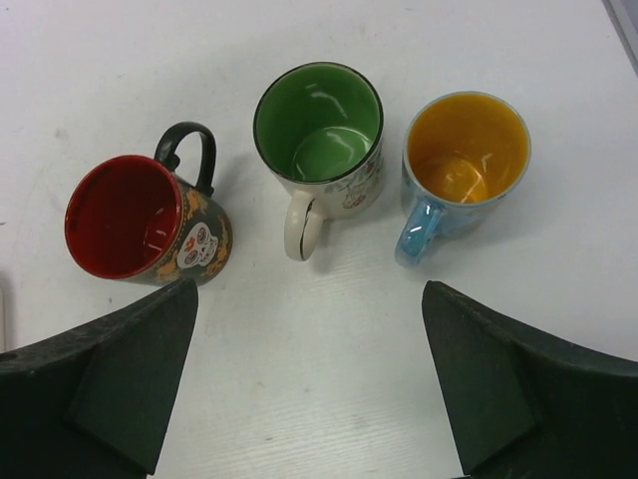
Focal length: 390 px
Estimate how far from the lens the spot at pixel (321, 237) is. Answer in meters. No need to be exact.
About 0.39 m.
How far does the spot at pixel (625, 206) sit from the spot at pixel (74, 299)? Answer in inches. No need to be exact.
About 22 in.
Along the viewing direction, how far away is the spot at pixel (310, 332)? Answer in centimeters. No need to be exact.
About 37 cm.
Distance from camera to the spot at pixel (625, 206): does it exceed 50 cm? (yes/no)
No.
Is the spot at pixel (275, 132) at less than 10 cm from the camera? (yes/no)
No.
